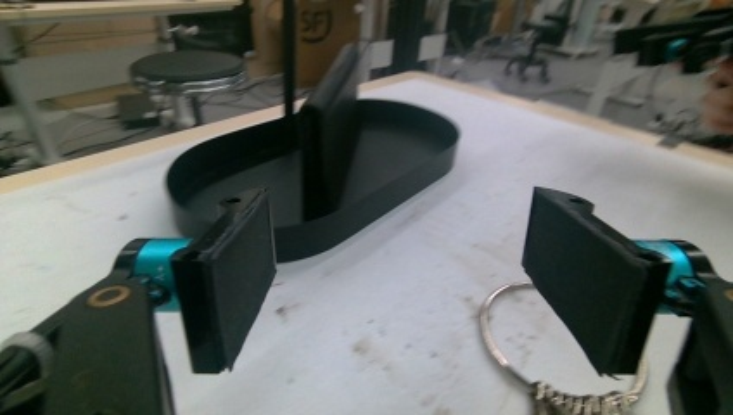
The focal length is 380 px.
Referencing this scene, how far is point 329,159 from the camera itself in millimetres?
262

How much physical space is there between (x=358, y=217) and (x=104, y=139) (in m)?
1.968

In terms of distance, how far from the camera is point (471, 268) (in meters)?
0.258

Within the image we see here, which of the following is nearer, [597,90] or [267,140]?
[267,140]

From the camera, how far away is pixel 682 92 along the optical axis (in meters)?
2.892

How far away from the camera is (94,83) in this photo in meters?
1.502

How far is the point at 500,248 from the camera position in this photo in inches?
11.01

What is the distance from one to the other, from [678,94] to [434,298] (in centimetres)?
362.5

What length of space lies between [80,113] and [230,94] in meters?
0.809

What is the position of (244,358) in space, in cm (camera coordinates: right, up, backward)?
(-6.2, -7.7, -19.0)

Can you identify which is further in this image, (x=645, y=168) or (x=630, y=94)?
(x=630, y=94)

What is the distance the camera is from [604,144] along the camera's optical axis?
46.4 centimetres

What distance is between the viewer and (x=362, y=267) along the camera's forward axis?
0.252 meters

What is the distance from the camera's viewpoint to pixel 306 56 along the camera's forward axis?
8.224 ft

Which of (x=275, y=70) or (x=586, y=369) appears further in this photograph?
(x=275, y=70)

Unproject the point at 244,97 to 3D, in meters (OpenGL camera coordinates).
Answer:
(-0.770, 0.691, -2.360)

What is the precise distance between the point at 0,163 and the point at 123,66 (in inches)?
23.86

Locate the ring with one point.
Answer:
(505, 341)
